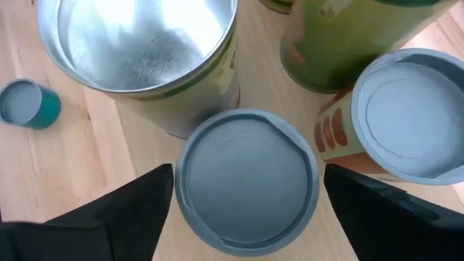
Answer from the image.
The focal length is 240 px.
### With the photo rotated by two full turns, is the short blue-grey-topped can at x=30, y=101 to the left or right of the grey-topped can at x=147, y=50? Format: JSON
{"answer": "left"}

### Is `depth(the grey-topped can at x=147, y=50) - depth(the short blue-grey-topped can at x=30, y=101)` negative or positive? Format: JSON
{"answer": "negative"}

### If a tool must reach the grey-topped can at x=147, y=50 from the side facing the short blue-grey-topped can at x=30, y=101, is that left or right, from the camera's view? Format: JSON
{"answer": "left"}

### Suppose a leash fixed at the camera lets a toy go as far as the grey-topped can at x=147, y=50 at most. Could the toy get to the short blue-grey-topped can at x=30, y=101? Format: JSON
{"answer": "no"}

